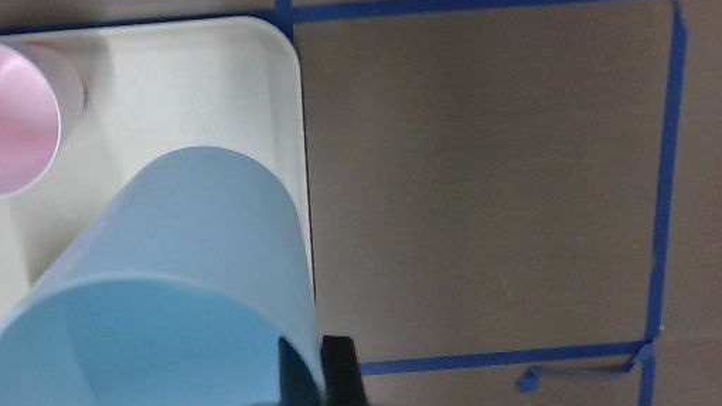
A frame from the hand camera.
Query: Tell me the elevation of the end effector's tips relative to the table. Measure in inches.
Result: The fingertips are 10.1 inches off the table.
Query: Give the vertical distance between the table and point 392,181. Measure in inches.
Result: Measured up from the table, point 392,181 is at 0.0 inches.
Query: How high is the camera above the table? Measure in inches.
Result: The camera is 15.7 inches above the table.
